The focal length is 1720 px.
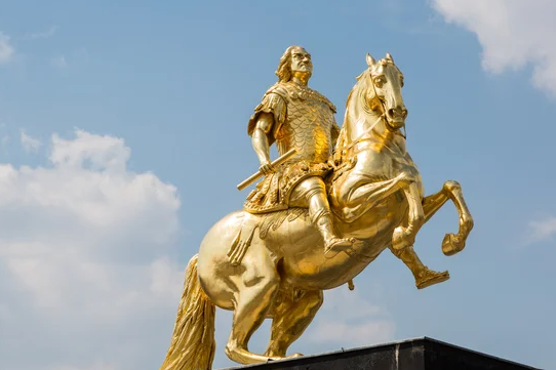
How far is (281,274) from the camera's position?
14365 millimetres

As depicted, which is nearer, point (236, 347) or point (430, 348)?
point (430, 348)

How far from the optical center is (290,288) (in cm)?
1444

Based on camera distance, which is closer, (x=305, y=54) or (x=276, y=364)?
(x=276, y=364)

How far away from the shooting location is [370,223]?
546 inches

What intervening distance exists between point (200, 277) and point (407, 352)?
342 centimetres

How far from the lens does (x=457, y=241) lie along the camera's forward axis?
13606mm

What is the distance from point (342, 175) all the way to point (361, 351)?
7.88 feet

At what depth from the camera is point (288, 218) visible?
14.2 meters

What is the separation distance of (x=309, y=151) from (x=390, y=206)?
129 centimetres

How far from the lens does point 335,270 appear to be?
14033 millimetres

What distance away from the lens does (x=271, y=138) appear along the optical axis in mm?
15150

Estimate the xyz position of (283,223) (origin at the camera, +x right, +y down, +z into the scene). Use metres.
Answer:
(0.05, 0.32, 14.19)

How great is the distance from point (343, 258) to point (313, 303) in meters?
1.03

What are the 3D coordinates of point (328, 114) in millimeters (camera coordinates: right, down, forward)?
(450, -628, 15281)

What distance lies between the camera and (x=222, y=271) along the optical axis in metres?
14.5

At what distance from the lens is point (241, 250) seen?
14.4 m

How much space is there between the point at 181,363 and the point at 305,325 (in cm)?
116

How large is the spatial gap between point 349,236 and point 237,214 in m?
1.24

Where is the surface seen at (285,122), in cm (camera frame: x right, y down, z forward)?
(7, -54, 1500)
